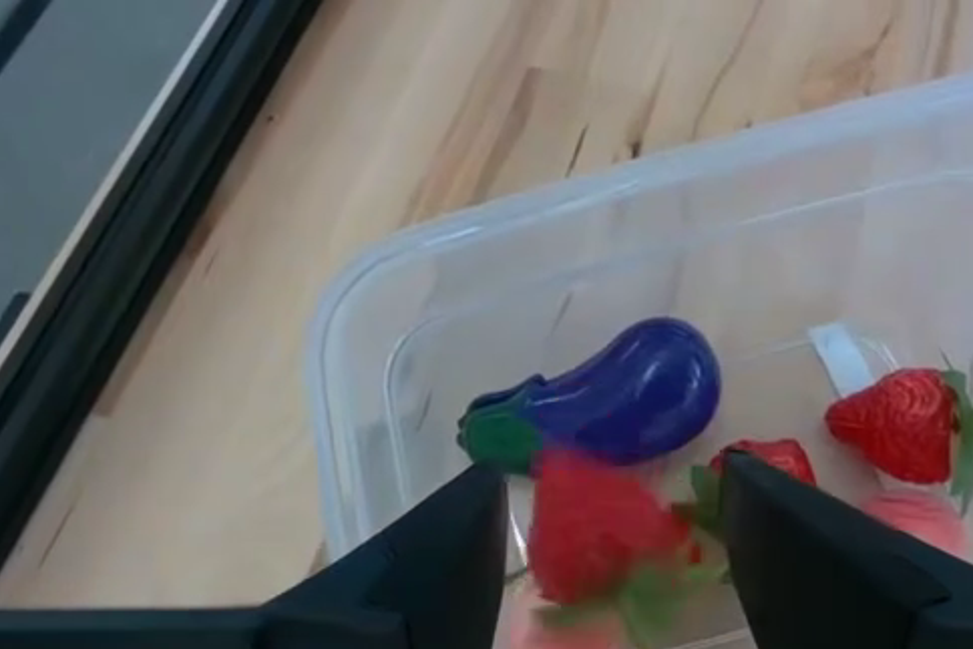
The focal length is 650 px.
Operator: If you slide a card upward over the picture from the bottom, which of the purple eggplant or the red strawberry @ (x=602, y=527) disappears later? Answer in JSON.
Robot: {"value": "the purple eggplant"}
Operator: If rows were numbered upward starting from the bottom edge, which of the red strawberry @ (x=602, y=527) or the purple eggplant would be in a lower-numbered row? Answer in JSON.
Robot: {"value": "the red strawberry"}
